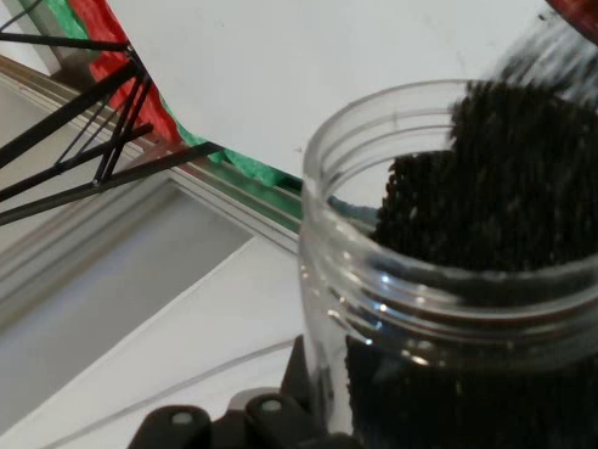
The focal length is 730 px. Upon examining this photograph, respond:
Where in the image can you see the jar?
[477,302]

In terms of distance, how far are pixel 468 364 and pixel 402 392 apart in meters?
0.01

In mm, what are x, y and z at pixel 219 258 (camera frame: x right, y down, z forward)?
(-109, 47, 1006)

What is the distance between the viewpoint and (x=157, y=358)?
88.9 centimetres

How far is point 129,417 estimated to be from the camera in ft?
2.70

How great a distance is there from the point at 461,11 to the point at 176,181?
2.801 ft

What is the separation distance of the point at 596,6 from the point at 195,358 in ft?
2.30

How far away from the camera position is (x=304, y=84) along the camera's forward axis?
0.56 m

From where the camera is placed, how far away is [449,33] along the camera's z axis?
0.39 meters

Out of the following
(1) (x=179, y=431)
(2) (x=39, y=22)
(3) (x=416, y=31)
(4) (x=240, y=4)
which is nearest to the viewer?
(1) (x=179, y=431)

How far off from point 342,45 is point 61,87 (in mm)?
1378

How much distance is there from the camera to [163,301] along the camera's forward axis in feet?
3.21

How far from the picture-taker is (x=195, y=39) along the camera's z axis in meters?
0.68

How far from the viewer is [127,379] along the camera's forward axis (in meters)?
0.88

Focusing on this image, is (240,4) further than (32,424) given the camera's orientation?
No

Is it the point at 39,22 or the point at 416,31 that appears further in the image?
the point at 39,22

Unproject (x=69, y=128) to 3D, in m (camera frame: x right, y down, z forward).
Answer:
(-0.501, -0.210, 1.608)

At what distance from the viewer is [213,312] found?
0.92 m
